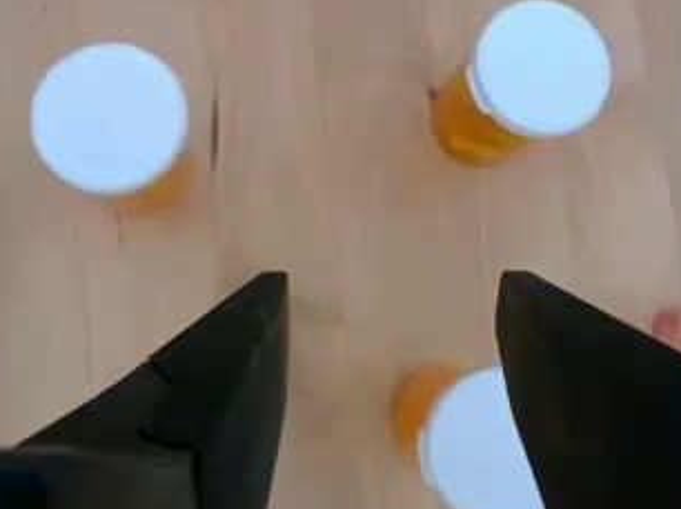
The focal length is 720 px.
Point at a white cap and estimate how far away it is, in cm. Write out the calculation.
Pixel: (107, 103)
Edges: (32, 120), (188, 120)
Size in the image = 188 - 32 = 156 px
Actual size ≈ 4.3 cm
Depth = focal length · actual size / size in the image = 720 · 4.3 / 156 = 19.8 cm
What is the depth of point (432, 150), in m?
0.29
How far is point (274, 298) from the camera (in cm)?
9.9
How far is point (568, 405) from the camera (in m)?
0.08
